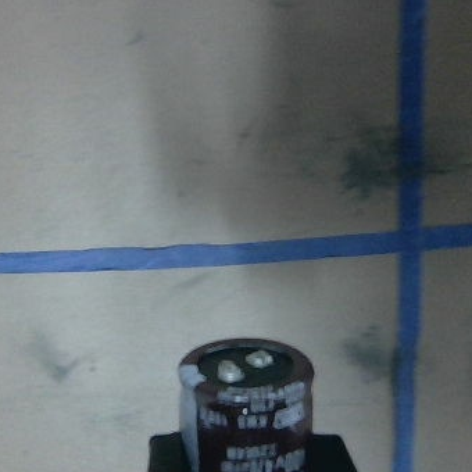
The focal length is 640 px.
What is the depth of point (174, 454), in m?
0.147
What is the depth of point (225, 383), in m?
0.141
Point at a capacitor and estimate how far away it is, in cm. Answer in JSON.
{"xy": [245, 407], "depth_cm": 13.6}
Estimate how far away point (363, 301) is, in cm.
29.2
